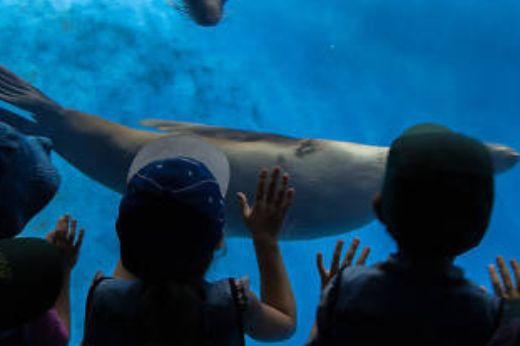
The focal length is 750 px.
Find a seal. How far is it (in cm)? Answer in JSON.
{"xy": [249, 151], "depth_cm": 261.0}
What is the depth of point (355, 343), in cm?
102.2
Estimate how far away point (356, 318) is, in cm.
101.8
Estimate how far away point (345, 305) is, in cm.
102.7
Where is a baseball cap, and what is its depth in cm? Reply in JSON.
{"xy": [173, 208], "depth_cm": 99.8}
